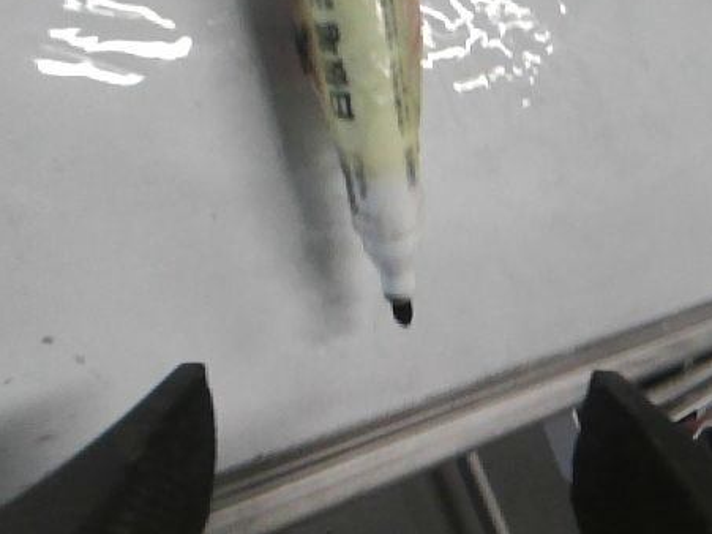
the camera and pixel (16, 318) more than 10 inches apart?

No

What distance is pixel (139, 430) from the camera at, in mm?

About 94 millimetres

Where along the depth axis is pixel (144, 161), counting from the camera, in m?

About 0.145 metres

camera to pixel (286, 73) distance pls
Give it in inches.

About 6.0 inches

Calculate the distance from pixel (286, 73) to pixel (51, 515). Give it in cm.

About 9.8 centimetres

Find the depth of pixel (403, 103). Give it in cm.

About 14.4 centimetres

